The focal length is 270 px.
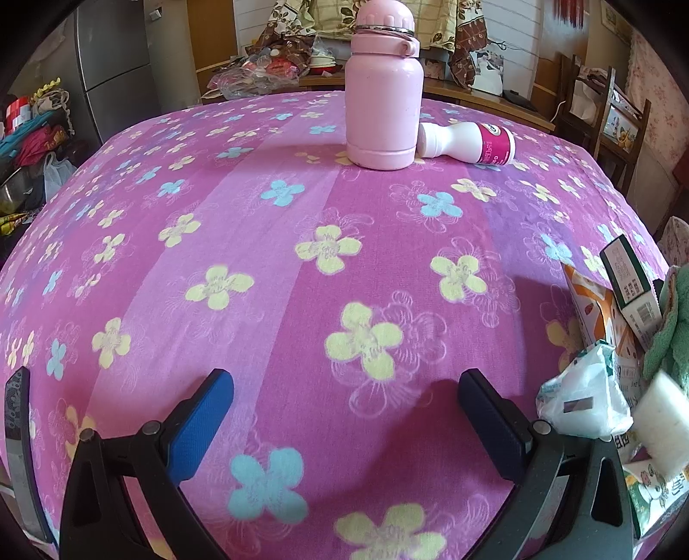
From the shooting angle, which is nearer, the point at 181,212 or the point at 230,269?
the point at 230,269

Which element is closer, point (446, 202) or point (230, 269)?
point (230, 269)

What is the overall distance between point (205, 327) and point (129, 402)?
2.62 inches

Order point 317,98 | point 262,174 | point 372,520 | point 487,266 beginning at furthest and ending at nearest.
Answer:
point 317,98
point 262,174
point 487,266
point 372,520

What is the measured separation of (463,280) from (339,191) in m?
0.121

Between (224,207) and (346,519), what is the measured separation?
0.738ft

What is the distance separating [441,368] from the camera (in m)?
0.116

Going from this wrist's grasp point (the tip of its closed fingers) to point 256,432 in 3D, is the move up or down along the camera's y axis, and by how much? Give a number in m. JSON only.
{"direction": "down", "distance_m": 0.025}

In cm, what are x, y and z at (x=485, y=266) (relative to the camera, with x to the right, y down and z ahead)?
(9.2, -1.9, 15.4)

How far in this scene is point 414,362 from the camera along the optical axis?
0.119m

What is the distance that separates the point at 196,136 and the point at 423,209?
41.0 cm

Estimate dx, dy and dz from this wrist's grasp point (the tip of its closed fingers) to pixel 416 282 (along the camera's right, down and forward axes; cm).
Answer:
(4.2, -4.2, 1.6)

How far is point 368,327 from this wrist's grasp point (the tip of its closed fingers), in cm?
2.3

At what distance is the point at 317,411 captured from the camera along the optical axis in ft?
0.349

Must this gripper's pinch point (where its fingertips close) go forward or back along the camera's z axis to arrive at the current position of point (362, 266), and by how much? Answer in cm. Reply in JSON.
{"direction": "forward", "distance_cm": 2.4}

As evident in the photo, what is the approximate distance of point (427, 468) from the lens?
8.9 centimetres

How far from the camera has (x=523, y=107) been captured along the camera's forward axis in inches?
36.43

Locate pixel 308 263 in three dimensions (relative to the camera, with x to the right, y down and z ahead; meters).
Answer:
(-0.021, -0.019, 0.156)

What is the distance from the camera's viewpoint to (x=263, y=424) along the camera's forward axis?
0.102 meters

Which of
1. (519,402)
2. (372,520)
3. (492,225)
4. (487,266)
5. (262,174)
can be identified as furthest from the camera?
(262,174)

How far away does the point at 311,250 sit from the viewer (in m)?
0.162

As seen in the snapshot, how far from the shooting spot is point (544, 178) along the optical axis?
0.249 metres

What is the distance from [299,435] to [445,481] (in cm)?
6.6

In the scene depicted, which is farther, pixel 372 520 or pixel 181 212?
pixel 181 212

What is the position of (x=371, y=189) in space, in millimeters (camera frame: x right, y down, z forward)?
(23, -87, 204)

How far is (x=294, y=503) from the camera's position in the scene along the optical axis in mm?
82

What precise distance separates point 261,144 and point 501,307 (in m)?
0.311
